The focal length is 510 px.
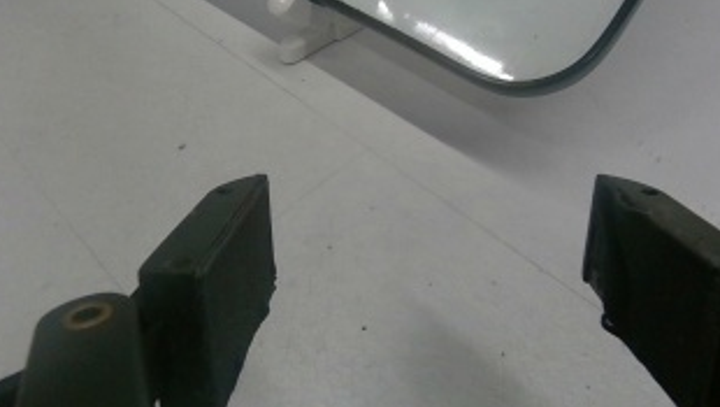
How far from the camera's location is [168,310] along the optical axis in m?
0.069

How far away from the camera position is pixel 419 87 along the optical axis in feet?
0.684

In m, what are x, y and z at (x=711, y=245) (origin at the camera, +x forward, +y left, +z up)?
(0.070, -0.051, -0.006)

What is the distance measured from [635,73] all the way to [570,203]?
0.285ft

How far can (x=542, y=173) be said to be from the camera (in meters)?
0.179

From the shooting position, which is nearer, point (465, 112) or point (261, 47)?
point (465, 112)

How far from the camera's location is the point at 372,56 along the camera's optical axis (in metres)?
0.221

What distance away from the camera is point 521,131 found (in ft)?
0.630

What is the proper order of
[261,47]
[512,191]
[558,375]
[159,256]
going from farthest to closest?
1. [261,47]
2. [512,191]
3. [558,375]
4. [159,256]

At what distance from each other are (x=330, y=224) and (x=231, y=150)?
0.169ft

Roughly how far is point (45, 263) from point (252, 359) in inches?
2.97

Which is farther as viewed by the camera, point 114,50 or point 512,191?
point 114,50

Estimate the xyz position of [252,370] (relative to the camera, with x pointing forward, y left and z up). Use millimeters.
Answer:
(140, 29, -45)

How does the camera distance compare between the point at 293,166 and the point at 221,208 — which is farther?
the point at 293,166

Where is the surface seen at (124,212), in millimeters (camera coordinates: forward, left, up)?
(174, 79, -3)

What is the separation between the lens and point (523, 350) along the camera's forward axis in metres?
0.141

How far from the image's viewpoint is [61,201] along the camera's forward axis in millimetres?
177

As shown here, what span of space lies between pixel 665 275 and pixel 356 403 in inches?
3.38

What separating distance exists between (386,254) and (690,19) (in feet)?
0.671

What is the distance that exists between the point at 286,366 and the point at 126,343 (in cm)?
8.3

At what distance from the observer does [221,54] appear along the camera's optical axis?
0.225 m

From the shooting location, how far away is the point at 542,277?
15.4 centimetres

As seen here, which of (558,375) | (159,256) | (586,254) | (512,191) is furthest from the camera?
(512,191)
